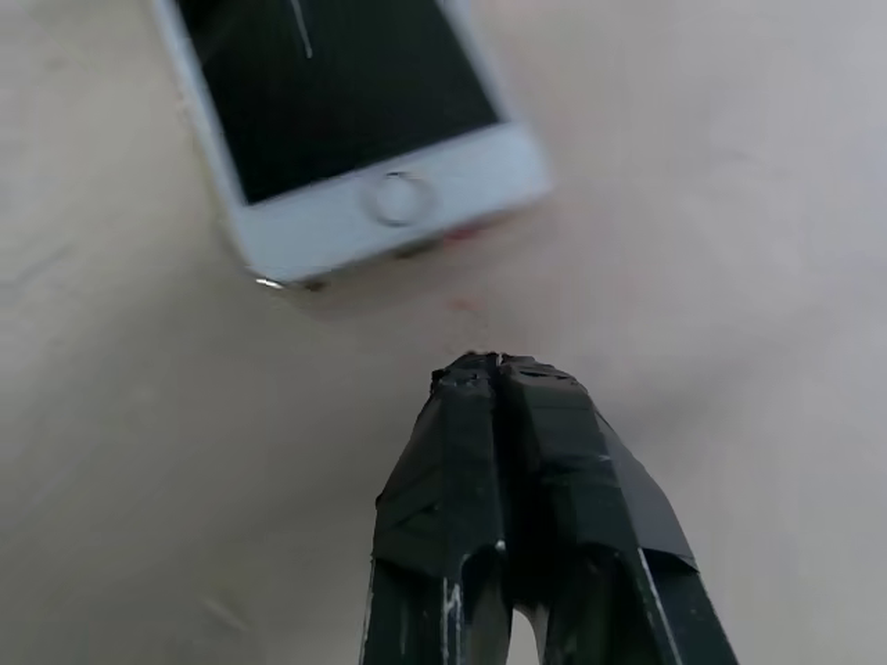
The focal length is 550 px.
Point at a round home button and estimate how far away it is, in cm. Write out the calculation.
Location: (402, 197)
Opposite edges: (369, 198), (433, 198)
Apparent size = 433 − 369 = 64 px
Actual size ≈ 1.2 cm
Depth = focal length × actual size ÷ apparent size = 550 × 1.2 ÷ 64 = 10.3 cm
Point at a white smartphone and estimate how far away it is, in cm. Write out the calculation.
Location: (358, 176)
Opposite edges: (204, 149), (480, 55)
Apparent size = √((480 − 204)² + (149 − 55)²) = 292 px
Actual size ≈ 5.9 cm
Depth = focal length × actual size ÷ apparent size = 550 × 5.9 ÷ 292 = 11.1 cm
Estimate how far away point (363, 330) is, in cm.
10.3
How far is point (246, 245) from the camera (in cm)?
10.2
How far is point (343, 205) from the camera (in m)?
0.104
